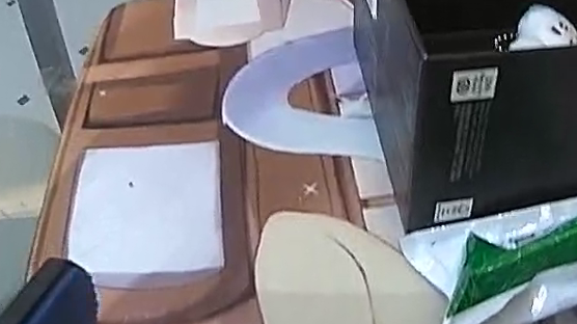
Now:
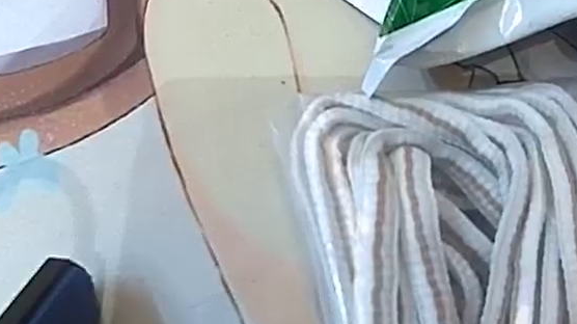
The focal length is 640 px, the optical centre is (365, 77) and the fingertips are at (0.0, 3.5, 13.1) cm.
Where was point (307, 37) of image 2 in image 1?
[385, 298]
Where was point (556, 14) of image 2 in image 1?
[574, 299]
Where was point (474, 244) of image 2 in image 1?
out of view
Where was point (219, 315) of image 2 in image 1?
out of view
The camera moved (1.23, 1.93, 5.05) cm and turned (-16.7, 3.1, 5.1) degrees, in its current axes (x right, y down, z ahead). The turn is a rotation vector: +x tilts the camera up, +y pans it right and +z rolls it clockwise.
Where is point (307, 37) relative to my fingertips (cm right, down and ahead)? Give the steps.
Match in image 1: (385, 298)
Lens distortion: too large to triangulate
Estimated depth ~ 15.2 cm
Right of the camera = (x - centre x) * depth / focal length = (307 - 365) * 15.2 / 640 = -1.4 cm
Down from the camera = (y - centre y) * depth / focal length = (37 - 77) * 15.2 / 640 = -0.9 cm
Offset = (right, down, depth) - fingertips = (-1.4, -0.9, 15.2) - (0.0, 3.5, 13.1) = (-1.4, -4.4, 2.1) cm
Between the fingers? no
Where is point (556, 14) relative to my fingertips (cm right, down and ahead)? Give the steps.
Match in image 1: (574, 299)
Lens distortion: too large to triangulate
Estimated depth ~ 12.0 cm
Right of the camera = (x - centre x) * depth / focal length = (556 - 365) * 12.0 / 640 = 3.6 cm
Down from the camera = (y - centre y) * depth / focal length = (14 - 77) * 12.0 / 640 = -1.2 cm
Offset = (right, down, depth) - fingertips = (3.6, -1.2, 12.0) - (0.0, 3.5, 13.1) = (3.6, -4.7, -1.1) cm
Between the fingers? no
